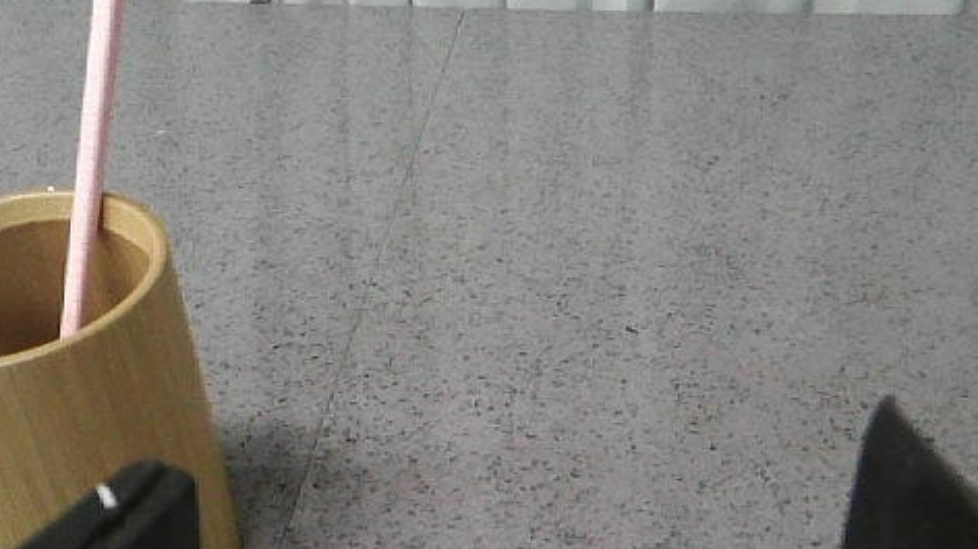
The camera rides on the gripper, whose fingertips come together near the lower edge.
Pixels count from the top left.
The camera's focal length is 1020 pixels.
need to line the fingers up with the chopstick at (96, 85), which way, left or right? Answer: left
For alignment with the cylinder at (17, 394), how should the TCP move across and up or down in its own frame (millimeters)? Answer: left: 123 mm and down: 53 mm
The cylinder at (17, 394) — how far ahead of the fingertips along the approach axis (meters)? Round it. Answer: about 0.13 m
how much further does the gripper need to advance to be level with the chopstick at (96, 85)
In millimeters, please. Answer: about 195 mm
